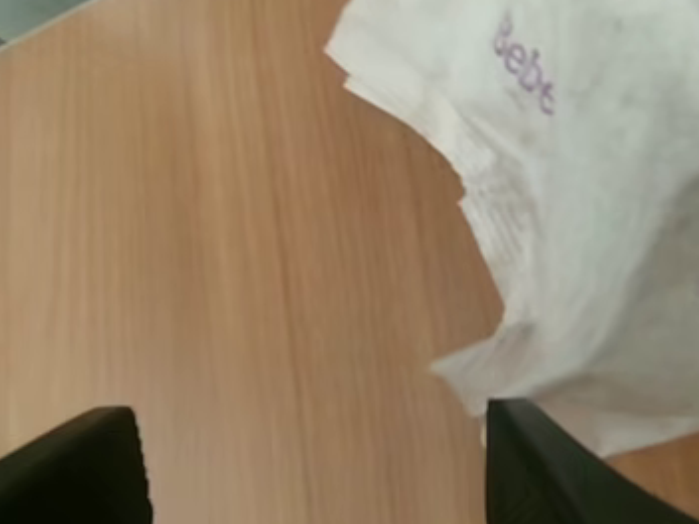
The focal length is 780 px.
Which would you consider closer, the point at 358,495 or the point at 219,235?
the point at 358,495

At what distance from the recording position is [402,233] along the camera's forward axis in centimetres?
21.5

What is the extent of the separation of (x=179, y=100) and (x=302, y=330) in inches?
4.03

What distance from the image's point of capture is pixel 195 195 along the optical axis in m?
0.26

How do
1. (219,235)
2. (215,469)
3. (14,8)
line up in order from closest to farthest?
(215,469) < (219,235) < (14,8)

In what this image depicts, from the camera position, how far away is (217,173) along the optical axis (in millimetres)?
255

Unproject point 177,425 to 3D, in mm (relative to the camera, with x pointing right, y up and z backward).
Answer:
(-51, -49, -232)

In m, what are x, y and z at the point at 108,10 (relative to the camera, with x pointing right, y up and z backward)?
(-0.093, 0.097, -0.312)

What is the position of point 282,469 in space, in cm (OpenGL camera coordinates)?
(-1.8, -5.7, -21.1)

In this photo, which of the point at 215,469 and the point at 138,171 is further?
the point at 138,171

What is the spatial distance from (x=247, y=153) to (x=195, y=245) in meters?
0.03

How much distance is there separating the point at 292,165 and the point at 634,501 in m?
0.17

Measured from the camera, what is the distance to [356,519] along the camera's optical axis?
196 mm

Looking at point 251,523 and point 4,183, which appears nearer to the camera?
point 251,523

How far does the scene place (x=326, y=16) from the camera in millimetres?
254

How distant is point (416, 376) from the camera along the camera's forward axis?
0.656ft

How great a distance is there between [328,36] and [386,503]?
0.477 feet

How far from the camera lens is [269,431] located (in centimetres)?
21.6

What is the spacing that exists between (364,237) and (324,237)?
0.01 m

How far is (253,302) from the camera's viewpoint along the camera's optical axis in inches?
9.15

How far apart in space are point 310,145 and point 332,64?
0.091ft

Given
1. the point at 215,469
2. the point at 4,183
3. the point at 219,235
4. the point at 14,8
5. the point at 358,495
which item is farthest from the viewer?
the point at 14,8

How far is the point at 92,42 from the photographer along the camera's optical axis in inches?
12.20
